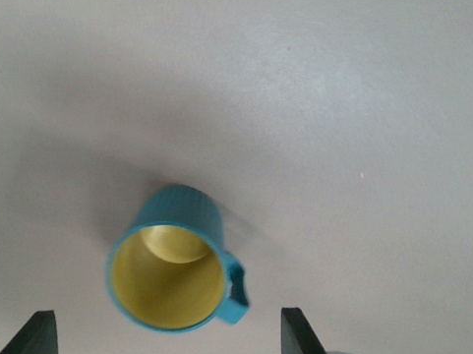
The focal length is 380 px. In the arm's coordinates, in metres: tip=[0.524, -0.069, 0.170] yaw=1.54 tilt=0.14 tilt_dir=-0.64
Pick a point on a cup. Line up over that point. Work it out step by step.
Cup: pixel (170, 274)
Spot straight below the gripper: (195, 201)
Offset right in the picture ≈ -0.019 m
Offset up in the picture ≈ -0.055 m
Picture right, in the arm's axes = (cos(yaw), sin(yaw)) = (cos(1.54), sin(1.54)) = (0.031, 1.000)
Picture up, in the arm's axes = (-sin(yaw), cos(yaw)) = (-1.000, 0.031)
Move = offset right × picture right + offset up × picture up = -0.019 × (0.031, 1.000) + (-0.055) × (-1.000, 0.031) = (0.054, -0.021) m
New position = tip + move = (0.524, -0.069) + (0.054, -0.021) = (0.578, -0.090) m
Length of the move = √(0.054² + (-0.021)²) = 0.058 m
Already lined up (within 0.02 m)? 0.058 ≥ 0.02, so no
